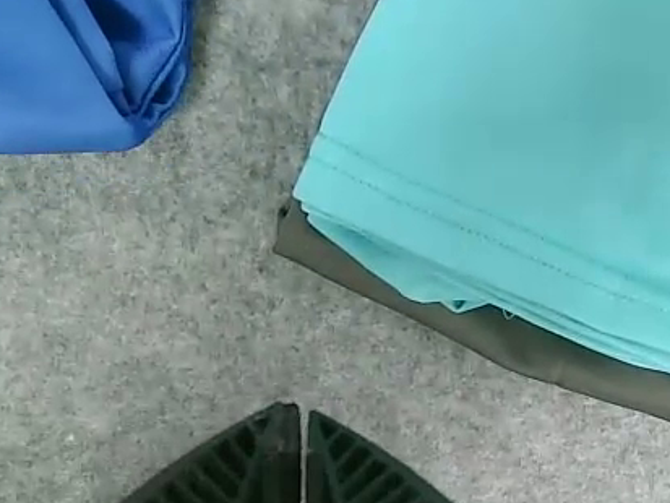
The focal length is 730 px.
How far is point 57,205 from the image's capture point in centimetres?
24.0

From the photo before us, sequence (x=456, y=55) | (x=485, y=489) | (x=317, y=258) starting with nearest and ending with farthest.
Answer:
(x=456, y=55) → (x=317, y=258) → (x=485, y=489)

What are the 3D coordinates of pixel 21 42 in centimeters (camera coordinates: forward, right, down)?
(20.9, -8.6, -5.7)

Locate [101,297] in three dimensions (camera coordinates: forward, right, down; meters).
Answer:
(0.246, -0.078, 0.016)

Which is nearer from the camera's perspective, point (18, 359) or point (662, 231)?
point (662, 231)

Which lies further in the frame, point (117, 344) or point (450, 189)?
point (117, 344)

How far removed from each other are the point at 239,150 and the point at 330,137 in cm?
5.5

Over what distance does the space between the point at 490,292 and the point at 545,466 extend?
0.102 meters

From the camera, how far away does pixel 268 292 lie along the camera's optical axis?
0.826 feet

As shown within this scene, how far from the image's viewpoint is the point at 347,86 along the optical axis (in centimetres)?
19.7

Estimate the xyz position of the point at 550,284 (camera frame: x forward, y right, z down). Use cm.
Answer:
(20.6, 6.1, 0.9)

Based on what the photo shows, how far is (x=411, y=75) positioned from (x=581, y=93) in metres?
0.046

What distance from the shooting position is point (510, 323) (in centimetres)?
23.5

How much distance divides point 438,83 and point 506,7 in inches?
1.00

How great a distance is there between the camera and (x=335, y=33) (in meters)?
0.242

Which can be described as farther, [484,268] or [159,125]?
[159,125]

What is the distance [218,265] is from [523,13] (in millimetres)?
123

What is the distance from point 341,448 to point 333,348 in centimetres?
13.1

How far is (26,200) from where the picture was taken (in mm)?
239

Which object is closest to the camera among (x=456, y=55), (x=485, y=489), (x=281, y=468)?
(x=281, y=468)

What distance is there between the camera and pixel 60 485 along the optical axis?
0.252 meters

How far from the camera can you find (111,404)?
25.1cm

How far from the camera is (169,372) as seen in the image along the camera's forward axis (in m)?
0.252
